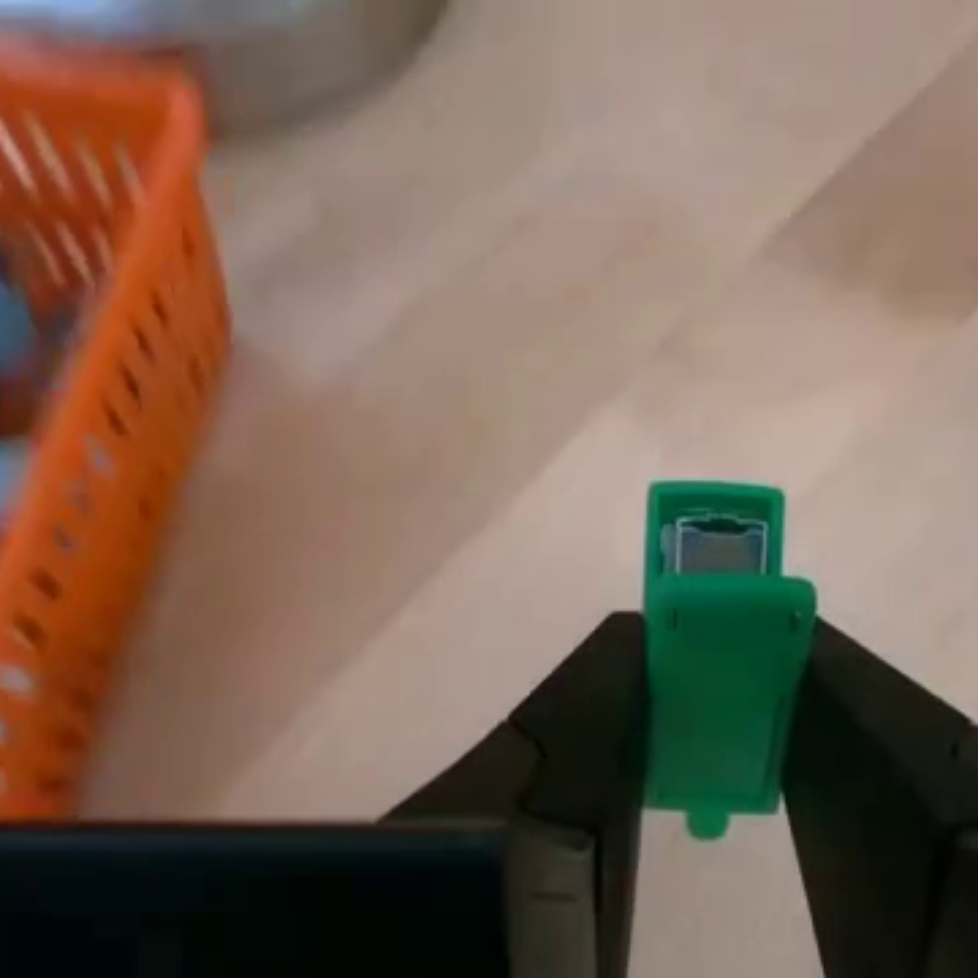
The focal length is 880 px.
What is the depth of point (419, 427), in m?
0.184
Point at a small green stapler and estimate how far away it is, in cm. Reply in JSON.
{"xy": [718, 653], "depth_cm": 9.1}
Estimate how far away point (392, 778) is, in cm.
16.0
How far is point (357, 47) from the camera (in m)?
0.202
